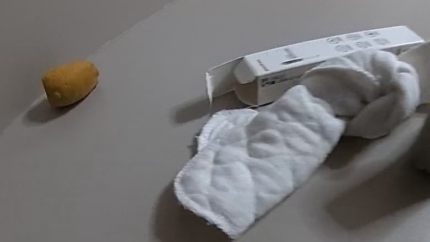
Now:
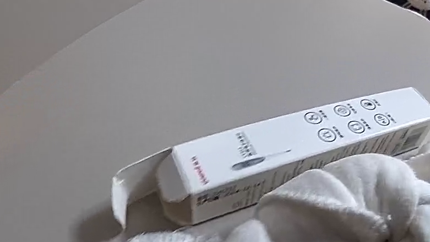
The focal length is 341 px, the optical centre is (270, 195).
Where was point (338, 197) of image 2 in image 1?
[345, 64]
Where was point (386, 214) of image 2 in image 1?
[377, 74]
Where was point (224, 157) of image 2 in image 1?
[277, 59]
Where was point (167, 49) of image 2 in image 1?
[227, 14]
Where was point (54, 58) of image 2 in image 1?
[137, 24]
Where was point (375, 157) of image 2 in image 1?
[368, 48]
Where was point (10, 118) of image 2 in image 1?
[109, 61]
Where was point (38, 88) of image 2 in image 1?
[129, 42]
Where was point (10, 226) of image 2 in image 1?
[120, 119]
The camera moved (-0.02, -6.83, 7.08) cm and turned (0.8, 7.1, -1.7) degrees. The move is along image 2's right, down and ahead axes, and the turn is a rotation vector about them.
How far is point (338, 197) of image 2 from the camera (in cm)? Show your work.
In image 1: (345, 64)
Lens distortion: too large to triangulate
Depth ≈ 10.7 cm
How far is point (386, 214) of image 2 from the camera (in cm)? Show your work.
In image 1: (377, 74)
Lens distortion: too large to triangulate
Depth ≈ 10.5 cm
